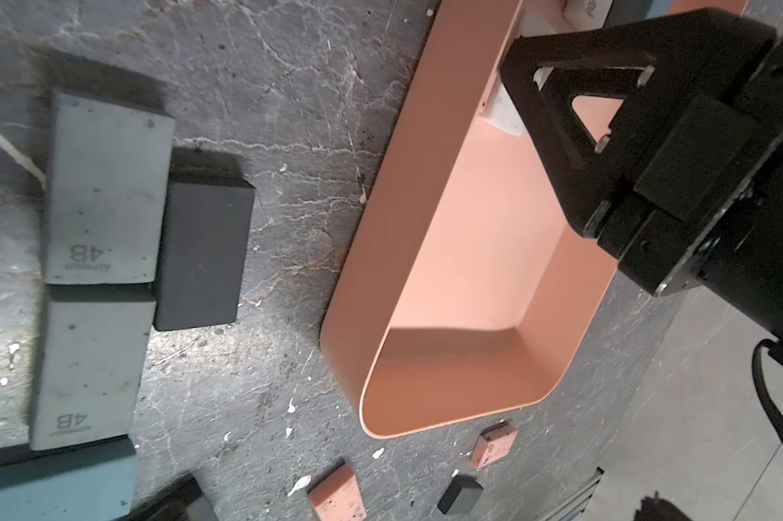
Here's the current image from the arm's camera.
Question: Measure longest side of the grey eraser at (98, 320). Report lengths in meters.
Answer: 0.046

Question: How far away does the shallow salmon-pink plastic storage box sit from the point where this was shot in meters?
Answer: 0.253

